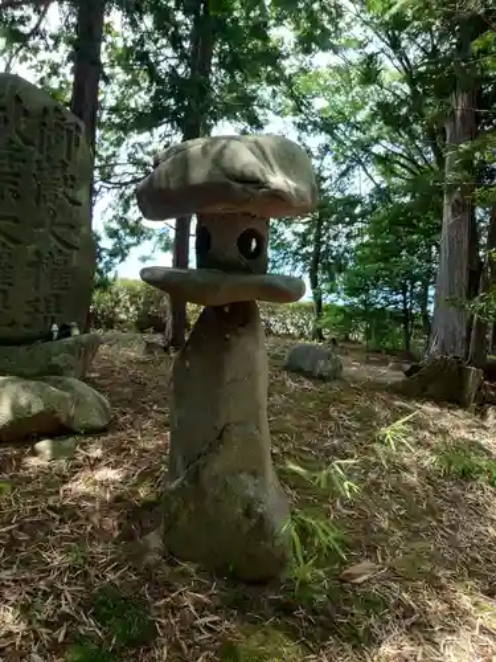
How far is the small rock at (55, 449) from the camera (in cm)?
314.1
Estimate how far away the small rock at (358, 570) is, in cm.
266.8
